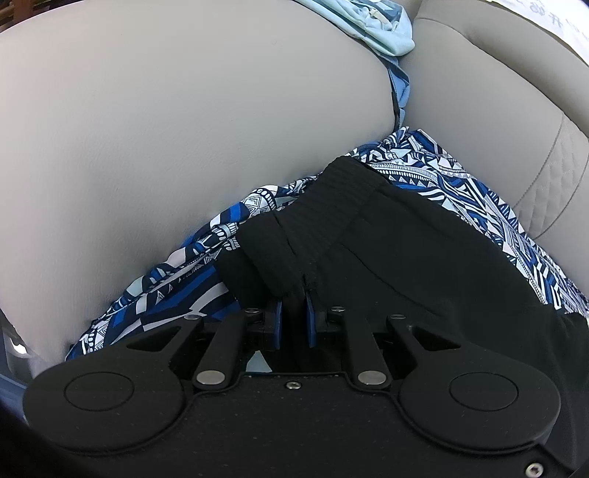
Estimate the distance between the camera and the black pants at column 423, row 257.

7.2 inches

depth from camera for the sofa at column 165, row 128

5.7 inches

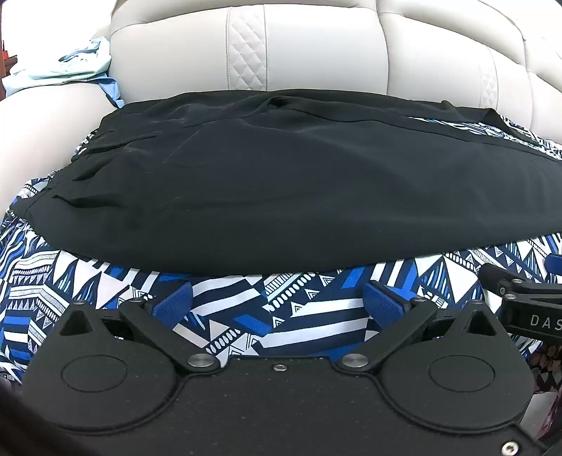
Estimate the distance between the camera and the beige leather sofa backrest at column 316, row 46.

18.6 inches

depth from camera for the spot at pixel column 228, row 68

18.9 inches

